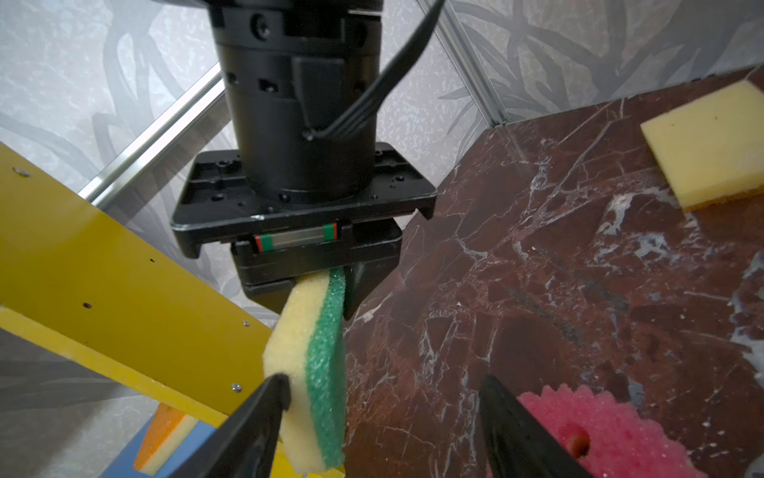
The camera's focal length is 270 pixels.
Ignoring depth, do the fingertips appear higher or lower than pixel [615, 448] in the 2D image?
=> Higher.
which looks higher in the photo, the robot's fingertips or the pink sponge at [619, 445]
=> The robot's fingertips.
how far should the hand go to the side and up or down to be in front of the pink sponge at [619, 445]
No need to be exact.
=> Right by 0.13 m, then down by 0.07 m.
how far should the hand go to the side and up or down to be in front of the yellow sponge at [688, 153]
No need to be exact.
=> Right by 0.27 m, then up by 0.05 m.
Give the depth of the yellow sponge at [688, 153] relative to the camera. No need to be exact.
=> About 0.23 m.
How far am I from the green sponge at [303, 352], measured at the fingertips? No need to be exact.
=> About 0.03 m.
